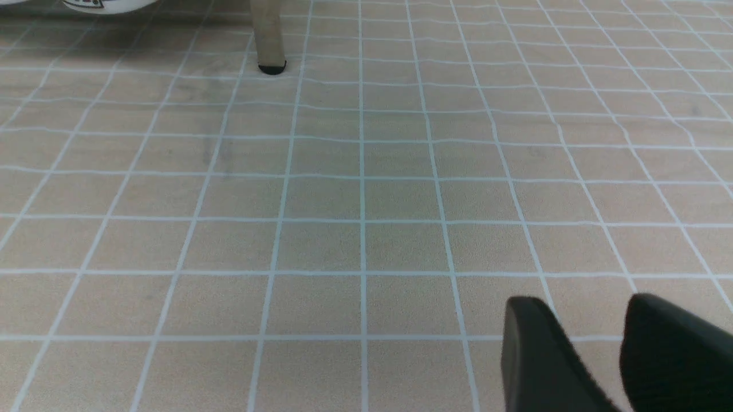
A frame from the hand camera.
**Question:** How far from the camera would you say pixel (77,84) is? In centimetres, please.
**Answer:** 41.7

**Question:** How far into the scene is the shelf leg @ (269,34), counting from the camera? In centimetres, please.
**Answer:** 40.9

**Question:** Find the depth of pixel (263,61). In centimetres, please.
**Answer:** 42.9

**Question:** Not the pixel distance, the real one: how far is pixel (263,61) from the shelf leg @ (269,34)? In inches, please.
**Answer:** 1.1

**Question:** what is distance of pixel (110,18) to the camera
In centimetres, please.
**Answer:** 50.8

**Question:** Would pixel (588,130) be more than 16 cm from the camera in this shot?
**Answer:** yes

